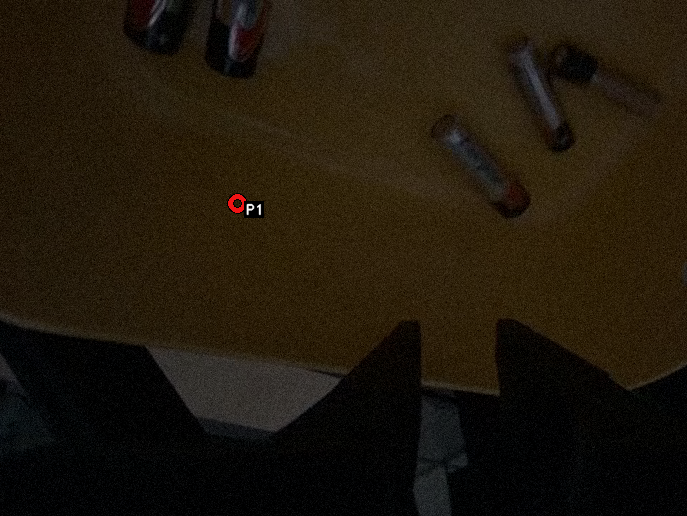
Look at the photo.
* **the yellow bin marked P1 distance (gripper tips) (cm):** 8.5
